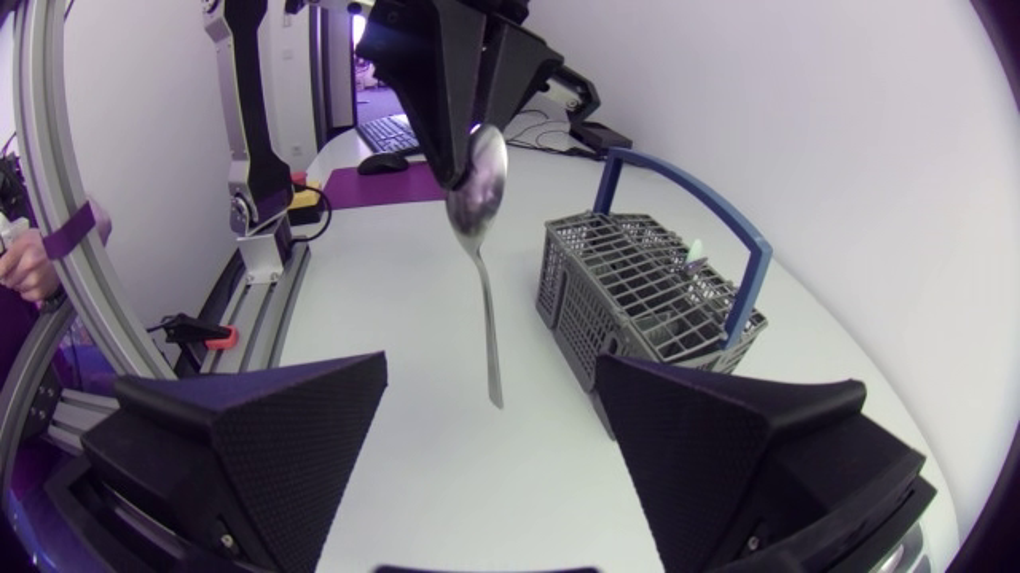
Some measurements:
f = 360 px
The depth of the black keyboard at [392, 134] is 106.0 cm.
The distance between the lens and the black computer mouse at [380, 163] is 79.7 cm.
